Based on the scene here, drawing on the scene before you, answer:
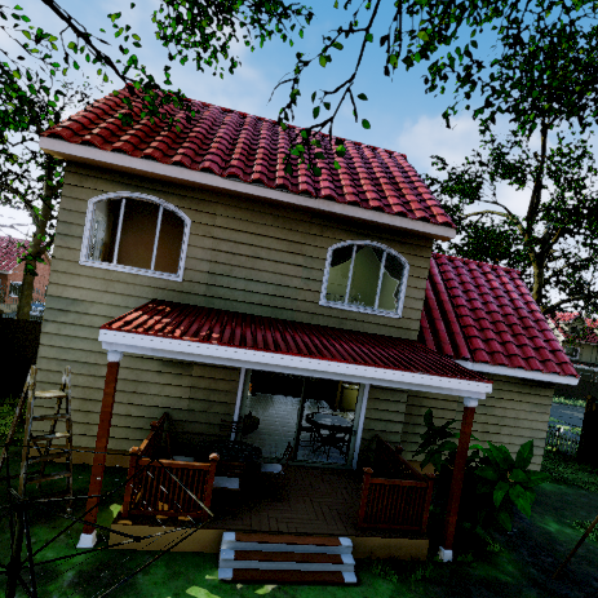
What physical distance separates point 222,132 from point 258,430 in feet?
26.0

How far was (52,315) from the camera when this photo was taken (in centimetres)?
864

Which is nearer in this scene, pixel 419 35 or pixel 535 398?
pixel 419 35

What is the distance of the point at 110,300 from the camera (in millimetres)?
8805

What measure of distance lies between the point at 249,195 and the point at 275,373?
1051 centimetres

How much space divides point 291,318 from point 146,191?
3.99 m

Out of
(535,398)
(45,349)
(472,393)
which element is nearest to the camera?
(472,393)

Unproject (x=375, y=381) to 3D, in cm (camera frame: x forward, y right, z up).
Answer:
(637, 121, -132)

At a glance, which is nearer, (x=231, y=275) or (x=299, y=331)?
(x=299, y=331)

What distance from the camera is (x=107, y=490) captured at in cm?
764

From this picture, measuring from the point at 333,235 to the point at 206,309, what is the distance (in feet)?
10.7

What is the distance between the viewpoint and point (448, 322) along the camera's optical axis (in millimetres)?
11450

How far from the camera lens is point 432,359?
298 inches

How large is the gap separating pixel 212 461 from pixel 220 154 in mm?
6459

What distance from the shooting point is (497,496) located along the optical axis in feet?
20.5

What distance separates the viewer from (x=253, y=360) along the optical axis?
6014 mm

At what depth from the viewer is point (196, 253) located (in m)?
9.07

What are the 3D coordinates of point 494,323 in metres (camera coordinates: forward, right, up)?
(11.99, 5.84, -0.75)

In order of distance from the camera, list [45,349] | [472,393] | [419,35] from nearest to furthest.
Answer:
[472,393] → [419,35] → [45,349]

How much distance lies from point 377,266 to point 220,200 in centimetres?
559

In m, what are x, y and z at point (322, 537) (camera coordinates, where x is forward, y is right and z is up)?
(6.25, 0.37, -3.79)

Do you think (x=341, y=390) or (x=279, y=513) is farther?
(x=341, y=390)

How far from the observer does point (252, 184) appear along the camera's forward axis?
880cm
